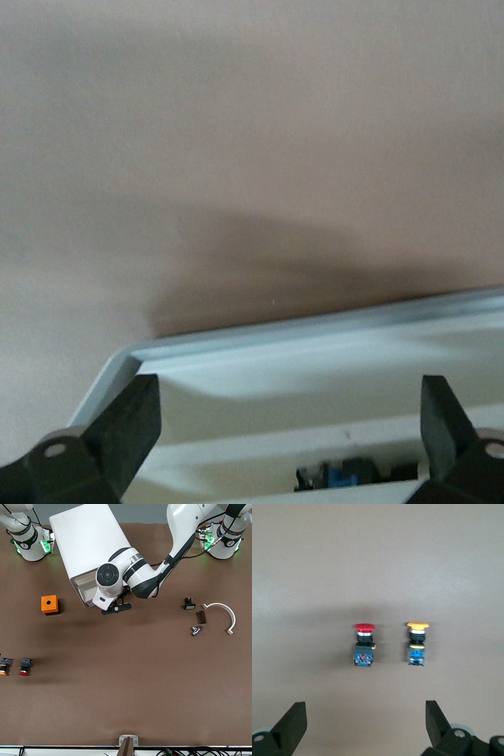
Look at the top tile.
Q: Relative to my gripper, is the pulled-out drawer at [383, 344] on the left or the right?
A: right
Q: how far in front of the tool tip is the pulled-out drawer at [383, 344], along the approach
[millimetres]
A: around 101 millimeters
